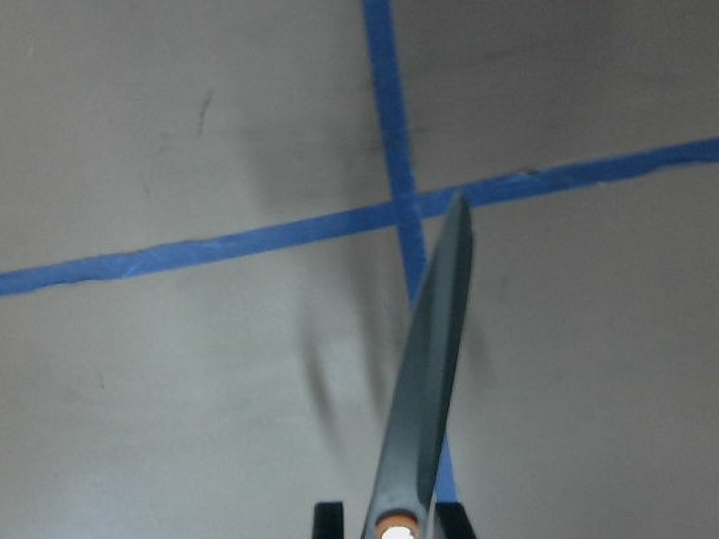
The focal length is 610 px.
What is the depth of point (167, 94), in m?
0.231
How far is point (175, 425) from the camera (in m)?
0.289
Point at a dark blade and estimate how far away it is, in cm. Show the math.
Position in the image: (409, 461)
Edge pixels: (395, 388), (448, 400)
Apparent size = √((448 - 395)² + (400 - 388)²) = 54 px
Real size ≈ 1.2 cm
Depth = focal length · real size / apparent size = 610 · 1.2 / 54 = 13.6 cm
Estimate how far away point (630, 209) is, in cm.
25.0
